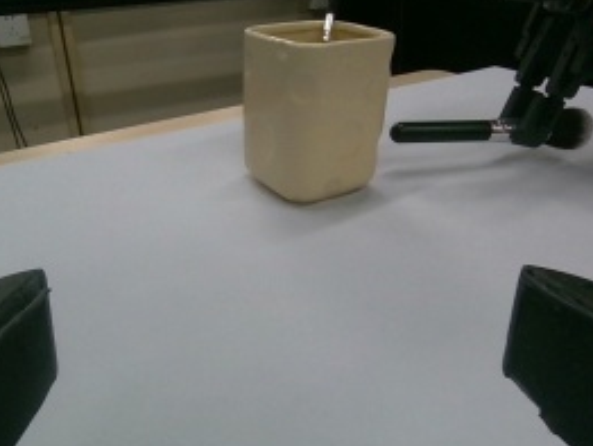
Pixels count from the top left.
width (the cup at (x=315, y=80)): 9 centimetres
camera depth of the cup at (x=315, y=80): 30 centimetres
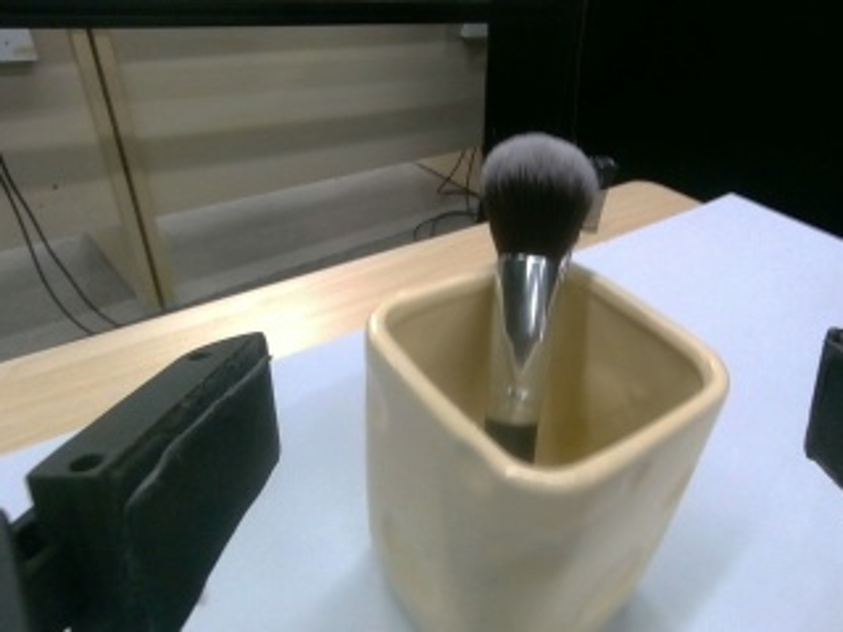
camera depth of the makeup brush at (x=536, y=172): 17 centimetres
